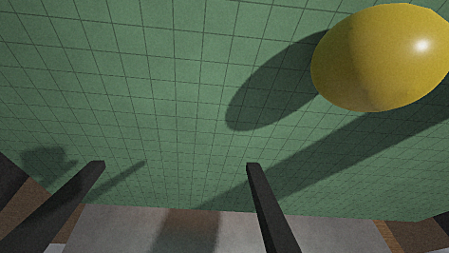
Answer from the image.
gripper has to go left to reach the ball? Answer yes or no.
No.
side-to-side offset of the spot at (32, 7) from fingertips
Left by 0.111 meters.
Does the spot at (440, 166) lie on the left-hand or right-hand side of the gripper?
Right.
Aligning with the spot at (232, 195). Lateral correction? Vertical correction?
Right by 0.065 meters, down by 0.214 meters.
